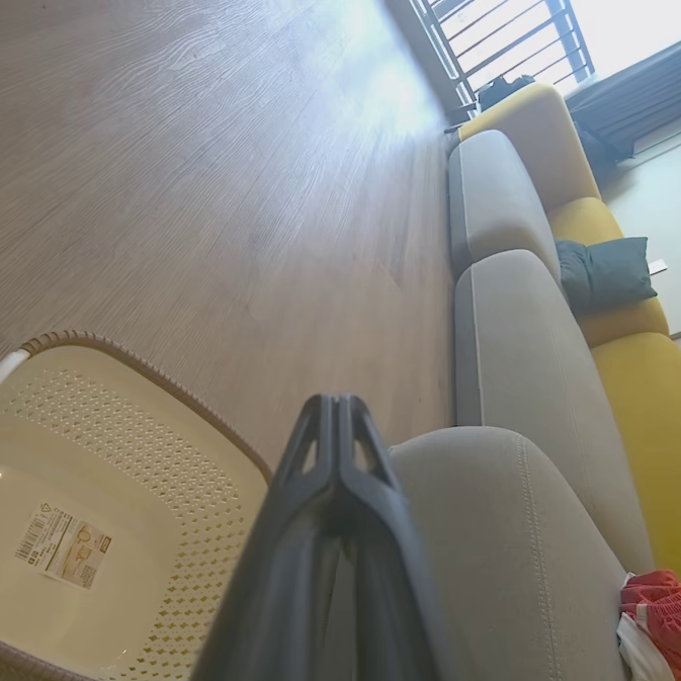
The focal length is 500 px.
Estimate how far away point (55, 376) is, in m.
0.414
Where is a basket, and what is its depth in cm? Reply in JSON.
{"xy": [62, 539], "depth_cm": 45.9}
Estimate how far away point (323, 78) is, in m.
1.548
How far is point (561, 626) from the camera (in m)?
0.515
